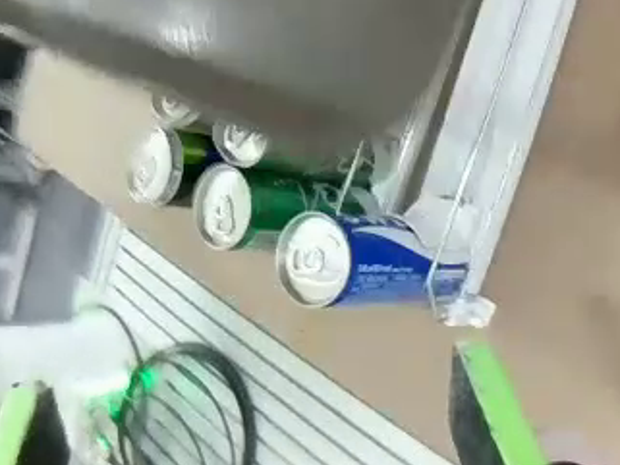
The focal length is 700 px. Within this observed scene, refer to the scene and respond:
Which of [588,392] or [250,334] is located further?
[250,334]

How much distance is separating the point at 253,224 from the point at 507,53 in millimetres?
205

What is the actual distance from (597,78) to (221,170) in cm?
24.5

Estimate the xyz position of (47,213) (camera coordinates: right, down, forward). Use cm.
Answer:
(-100.0, -6.5, 255.0)

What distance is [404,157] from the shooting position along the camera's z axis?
497 millimetres

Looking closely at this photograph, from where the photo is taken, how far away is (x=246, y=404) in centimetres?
79.9

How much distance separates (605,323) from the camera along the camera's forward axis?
40.6 cm

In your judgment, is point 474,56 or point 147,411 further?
point 147,411

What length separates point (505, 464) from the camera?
0.104 m

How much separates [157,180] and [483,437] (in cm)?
37.3

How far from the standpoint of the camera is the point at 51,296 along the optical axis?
250.9 centimetres

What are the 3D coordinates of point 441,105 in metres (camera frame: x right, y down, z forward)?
(0.092, -0.089, 0.481)

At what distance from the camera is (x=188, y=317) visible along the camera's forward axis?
87.8cm

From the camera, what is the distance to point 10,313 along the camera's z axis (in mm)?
2719

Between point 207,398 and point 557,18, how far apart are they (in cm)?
61.1

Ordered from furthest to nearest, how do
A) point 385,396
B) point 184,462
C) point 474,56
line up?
point 184,462, point 385,396, point 474,56

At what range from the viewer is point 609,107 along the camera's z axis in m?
0.409

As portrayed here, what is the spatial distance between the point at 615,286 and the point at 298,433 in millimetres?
446

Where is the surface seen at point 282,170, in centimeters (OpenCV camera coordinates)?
(-1.7, -3.8, 43.5)

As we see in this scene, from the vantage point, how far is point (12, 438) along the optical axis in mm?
113

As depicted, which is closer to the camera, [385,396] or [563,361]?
[563,361]

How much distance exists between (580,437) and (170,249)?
420 millimetres

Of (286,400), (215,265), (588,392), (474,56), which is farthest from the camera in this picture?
(286,400)
